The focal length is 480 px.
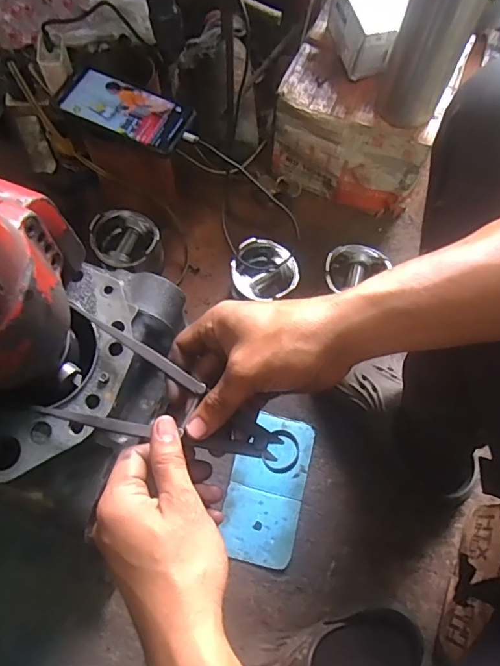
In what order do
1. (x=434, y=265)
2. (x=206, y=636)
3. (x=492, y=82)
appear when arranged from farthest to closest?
(x=492, y=82) → (x=434, y=265) → (x=206, y=636)

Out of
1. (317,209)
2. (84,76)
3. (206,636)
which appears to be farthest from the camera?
(317,209)

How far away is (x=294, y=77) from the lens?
67.8cm

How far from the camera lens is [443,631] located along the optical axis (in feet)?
1.887

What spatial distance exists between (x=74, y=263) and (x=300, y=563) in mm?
464

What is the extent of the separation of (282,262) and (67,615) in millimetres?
535

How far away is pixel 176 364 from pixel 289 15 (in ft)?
3.101

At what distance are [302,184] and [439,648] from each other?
67.3cm

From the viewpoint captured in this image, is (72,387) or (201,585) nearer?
(201,585)

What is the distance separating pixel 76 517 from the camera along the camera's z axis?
0.402 meters

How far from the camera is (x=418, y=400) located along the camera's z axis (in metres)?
0.535

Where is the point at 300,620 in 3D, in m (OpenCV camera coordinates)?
(0.063, 0.357, 0.590)

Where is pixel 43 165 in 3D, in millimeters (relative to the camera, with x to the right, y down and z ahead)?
(-339, -273, 793)

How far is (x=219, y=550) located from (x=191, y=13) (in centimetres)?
78.5

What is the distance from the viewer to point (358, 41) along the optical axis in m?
0.633

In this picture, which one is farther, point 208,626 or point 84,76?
point 84,76

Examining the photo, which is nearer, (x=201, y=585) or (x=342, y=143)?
(x=201, y=585)

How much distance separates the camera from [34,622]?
1.894 feet

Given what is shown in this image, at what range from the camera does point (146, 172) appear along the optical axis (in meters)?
0.647

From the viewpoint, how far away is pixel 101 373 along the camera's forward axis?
14.85 inches

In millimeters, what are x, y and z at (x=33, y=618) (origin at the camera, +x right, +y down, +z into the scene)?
(-266, 351, 578)

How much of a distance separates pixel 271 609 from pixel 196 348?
416 millimetres

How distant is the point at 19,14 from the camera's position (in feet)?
2.535
